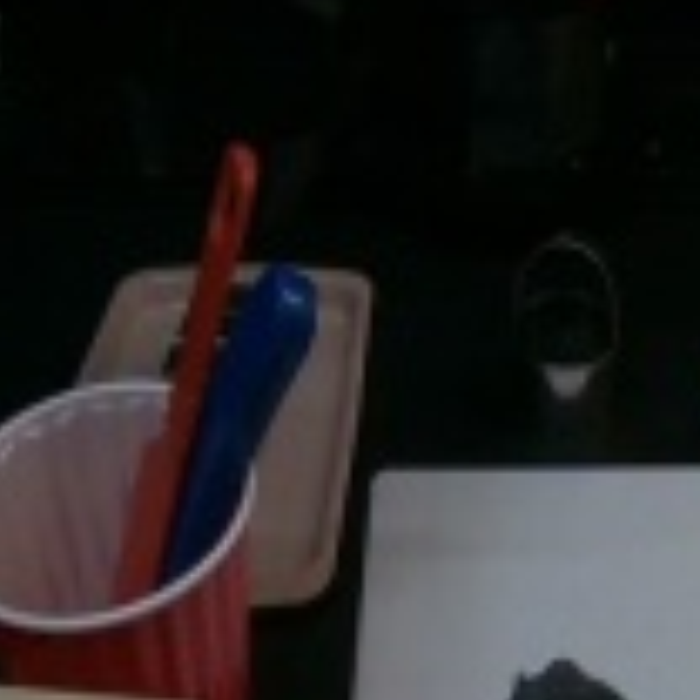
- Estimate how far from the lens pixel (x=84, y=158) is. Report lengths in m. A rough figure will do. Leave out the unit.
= 0.82
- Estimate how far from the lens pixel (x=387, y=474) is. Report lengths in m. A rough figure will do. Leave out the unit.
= 0.55
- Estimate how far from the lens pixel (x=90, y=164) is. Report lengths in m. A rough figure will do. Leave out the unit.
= 0.79
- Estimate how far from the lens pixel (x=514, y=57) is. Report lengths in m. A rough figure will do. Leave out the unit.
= 0.70
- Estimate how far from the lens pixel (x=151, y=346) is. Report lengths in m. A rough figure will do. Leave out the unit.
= 0.65
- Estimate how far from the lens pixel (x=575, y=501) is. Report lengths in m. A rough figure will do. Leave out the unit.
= 0.52
